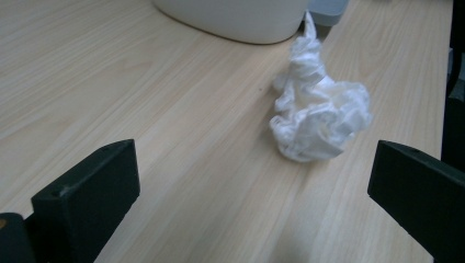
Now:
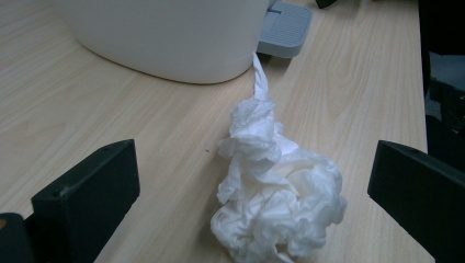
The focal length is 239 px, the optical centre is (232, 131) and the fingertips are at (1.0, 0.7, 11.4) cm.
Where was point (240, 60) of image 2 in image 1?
[290, 24]
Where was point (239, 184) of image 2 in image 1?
[293, 96]
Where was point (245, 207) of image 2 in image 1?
[295, 115]
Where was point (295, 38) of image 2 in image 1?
[336, 9]
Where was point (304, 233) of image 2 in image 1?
[341, 122]
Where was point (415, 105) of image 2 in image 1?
[437, 74]
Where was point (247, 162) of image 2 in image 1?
[299, 81]
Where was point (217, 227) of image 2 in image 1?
[274, 126]
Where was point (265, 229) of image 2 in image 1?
[313, 118]
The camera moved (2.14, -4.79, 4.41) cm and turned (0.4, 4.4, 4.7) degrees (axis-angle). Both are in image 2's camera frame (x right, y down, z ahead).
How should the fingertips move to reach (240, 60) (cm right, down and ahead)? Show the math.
Same point in image 1: (290, 24)
Lens distortion: small
Without the rotation = (290, 24) rotated by (-0.4, -4.4, -4.7) degrees = (262, 24)
Shift in y = 24 - 60 = -36 px
Pixels from centre = 24 - 131 = -107 px
Depth = (focal length * move down - pixels from centre * move ahead) / shift = (239 * (-4.79) - (-107) * 4.41) / (-36) = (-1144.81 - (-471.87)) / (-36) = -672.94 / (-36) = 18.7 cm
Right of the camera = (x - centre x) * depth / focal length = (240 - 232) * 18.7 / 239 = 0.6 cm
Down from the camera = (y - centre y) * depth / focal length = (60 - 131) * 18.7 / 239 = -5.6 cm
From the fingertips = (right, down, depth) - fingertips = (0.6, -5.6, 18.7) - (1.0, 0.7, 11.4) = (-0.4, -6.3, 7.3) cm
If I closed now, would that point be between the fingertips? no
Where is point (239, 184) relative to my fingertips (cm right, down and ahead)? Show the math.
Same point in image 1: (293, 96)
Lens distortion: small
Without the rotation = (293, 96) rotated by (-0.4, -4.4, -4.7) degrees = (271, 94)
Shift in y = 94 - 184 = -90 px
Pixels from centre = 94 - 131 = -37 px
Depth = (focal length * move down - pixels from centre * move ahead) / shift = (239 * (-4.79) - (-37) * 4.41) / (-90) = (-1144.81 - (-163.17)) / (-90) = -981.64 / (-90) = 10.9 cm
Right of the camera = (x - centre x) * depth / focal length = (239 - 232) * 10.9 / 239 = 0.3 cm
Down from the camera = (y - centre y) * depth / focal length = (184 - 131) * 10.9 / 239 = 2.4 cm
From the fingertips = (right, down, depth) - fingertips = (0.3, 2.4, 10.9) - (1.0, 0.7, 11.4) = (-0.7, 1.7, -0.5) cm
If I closed now, would that point be between the fingertips? maybe
